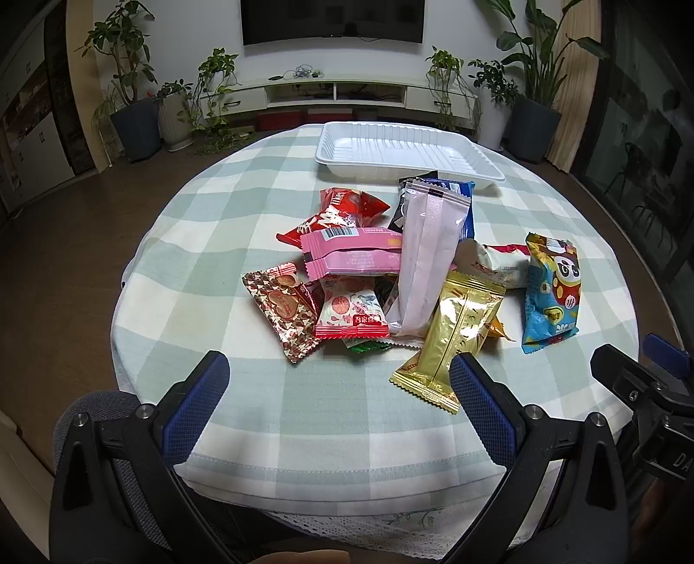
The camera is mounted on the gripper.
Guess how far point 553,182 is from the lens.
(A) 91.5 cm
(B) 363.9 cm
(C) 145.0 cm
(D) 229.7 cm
C
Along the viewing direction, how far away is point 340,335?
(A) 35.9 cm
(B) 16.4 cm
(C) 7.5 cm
B
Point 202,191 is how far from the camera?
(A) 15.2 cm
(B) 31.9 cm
B
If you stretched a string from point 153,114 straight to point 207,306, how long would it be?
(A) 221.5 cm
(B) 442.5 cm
A
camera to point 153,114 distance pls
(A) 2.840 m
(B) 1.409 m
B
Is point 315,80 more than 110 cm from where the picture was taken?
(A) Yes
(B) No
A
